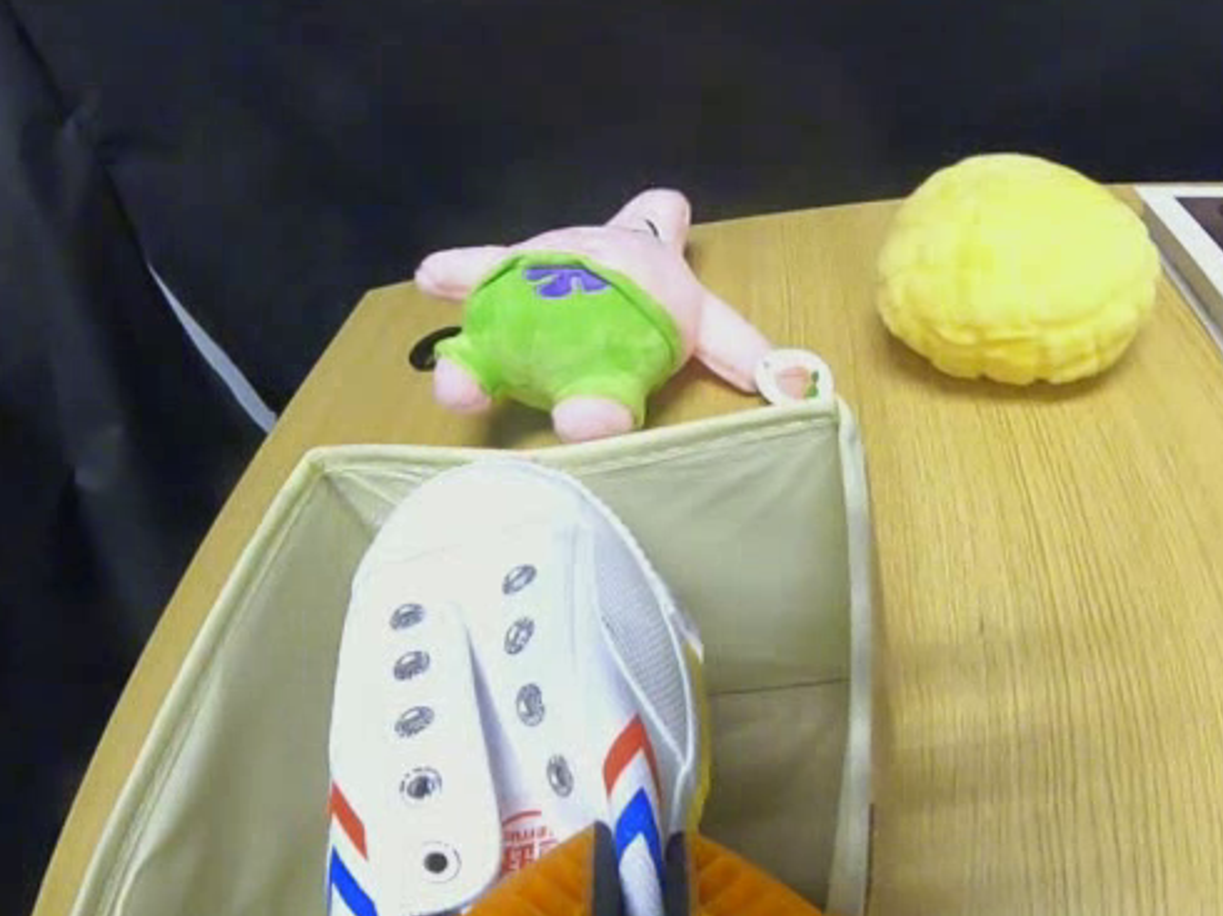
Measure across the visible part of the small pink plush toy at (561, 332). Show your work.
True size ≈ 16.4 cm
Opposite edges: (436, 370), (706, 289)
Size in pixels = √((706 − 436)² + (370 − 289)²) = 282 px
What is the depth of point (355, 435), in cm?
60.5
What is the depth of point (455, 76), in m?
0.661
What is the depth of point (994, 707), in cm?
30.0
